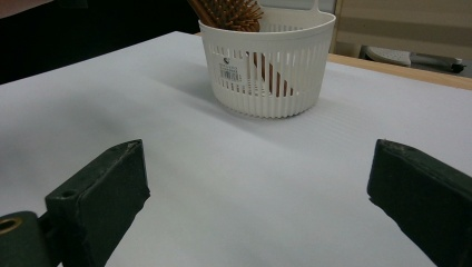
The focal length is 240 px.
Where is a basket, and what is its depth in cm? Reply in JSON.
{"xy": [266, 63], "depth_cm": 24.5}
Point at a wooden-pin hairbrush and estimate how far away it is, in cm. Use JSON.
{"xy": [232, 15], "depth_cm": 29.2}
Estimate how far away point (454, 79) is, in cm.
37.2
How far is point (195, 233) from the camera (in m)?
0.178
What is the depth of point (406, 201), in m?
0.076
